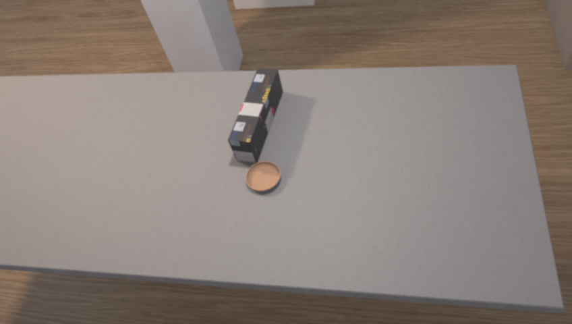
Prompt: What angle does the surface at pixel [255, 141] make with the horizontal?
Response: 90°.

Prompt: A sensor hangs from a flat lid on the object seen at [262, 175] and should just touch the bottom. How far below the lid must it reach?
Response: 1.1 cm.

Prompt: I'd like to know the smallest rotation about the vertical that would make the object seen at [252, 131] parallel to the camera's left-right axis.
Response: 75°.

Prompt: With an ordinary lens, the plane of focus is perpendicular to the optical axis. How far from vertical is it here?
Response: 53°.

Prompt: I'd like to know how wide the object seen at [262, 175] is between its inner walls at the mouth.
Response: 8.0 cm.

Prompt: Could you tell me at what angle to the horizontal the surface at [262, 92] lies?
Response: 0°.

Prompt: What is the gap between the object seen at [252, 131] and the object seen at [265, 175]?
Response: 0.9 cm.

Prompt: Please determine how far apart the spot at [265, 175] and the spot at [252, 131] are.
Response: 10.9 cm.

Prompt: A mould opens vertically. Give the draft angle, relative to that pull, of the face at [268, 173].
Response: 90°.

